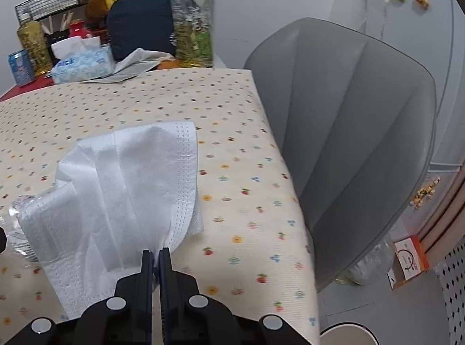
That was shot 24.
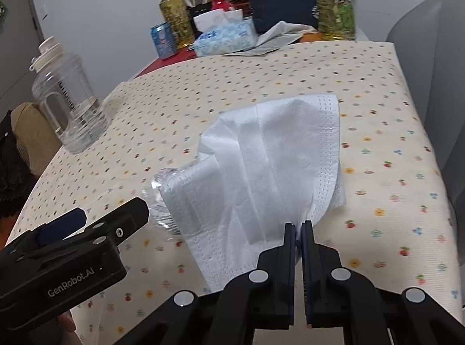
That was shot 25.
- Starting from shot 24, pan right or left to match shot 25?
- left
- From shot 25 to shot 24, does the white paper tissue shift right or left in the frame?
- left
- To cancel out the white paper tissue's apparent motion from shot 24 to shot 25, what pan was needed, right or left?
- right
